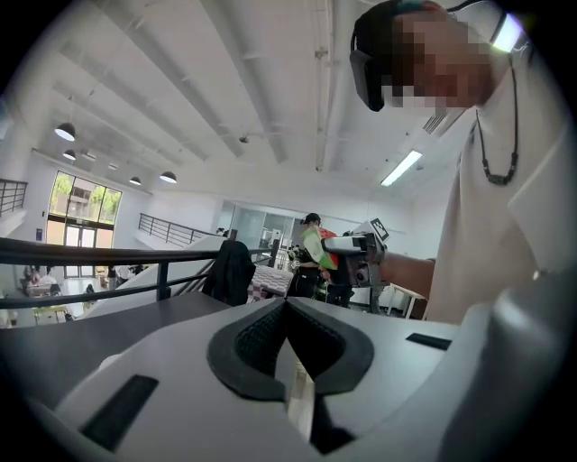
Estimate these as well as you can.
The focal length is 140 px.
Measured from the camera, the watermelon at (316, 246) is 10 inches away.
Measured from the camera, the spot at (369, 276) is 10 inches away.
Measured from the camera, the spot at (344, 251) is 10 inches away.
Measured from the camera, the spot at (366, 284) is 10 inches away.
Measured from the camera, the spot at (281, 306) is 4 inches away.
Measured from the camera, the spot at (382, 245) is 10 inches away.
